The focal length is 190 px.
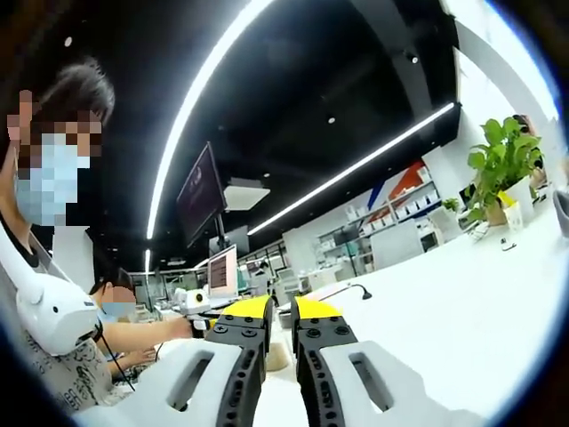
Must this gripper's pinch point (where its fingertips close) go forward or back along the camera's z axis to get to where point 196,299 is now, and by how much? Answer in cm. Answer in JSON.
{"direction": "forward", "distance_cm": 27.9}

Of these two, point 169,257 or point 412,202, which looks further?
point 169,257

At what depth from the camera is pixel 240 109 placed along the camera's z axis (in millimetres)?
2218

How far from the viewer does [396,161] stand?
4.409 meters

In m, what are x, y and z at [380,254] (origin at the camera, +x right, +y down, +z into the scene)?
(0.850, 0.365, 1.430)

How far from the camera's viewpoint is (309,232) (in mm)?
6033

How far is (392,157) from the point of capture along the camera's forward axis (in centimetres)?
425.8

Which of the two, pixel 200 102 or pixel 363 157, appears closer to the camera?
pixel 200 102

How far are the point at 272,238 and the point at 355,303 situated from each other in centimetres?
576.6

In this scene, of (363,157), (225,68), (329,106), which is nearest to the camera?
(225,68)

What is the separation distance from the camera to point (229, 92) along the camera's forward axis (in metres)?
1.918

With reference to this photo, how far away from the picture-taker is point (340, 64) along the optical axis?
70.58 inches

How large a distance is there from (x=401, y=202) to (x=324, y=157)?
266.1cm

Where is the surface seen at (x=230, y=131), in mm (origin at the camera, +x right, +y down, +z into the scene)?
(-758, -1198, 2511)

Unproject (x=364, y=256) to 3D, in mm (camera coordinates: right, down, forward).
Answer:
(2421, 1291, 5014)

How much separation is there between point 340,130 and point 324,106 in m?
0.728

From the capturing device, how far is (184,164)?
2777 millimetres

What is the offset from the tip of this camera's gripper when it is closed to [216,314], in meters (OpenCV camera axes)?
(-0.178, 0.203, 0.277)

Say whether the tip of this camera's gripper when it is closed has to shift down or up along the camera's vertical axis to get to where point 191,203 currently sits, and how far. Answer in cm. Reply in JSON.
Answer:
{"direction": "up", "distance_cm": 10.9}

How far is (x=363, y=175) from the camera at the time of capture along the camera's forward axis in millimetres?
4784

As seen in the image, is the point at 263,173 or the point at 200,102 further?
the point at 263,173

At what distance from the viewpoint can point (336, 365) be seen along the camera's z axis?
4.8 centimetres

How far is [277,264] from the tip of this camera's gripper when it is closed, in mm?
5969

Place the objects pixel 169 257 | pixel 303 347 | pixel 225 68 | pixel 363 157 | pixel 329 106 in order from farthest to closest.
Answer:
pixel 169 257 > pixel 363 157 > pixel 329 106 > pixel 225 68 > pixel 303 347

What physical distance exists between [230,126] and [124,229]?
4.038 m

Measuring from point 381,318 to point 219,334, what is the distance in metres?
0.425

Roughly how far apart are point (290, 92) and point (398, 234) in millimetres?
2147
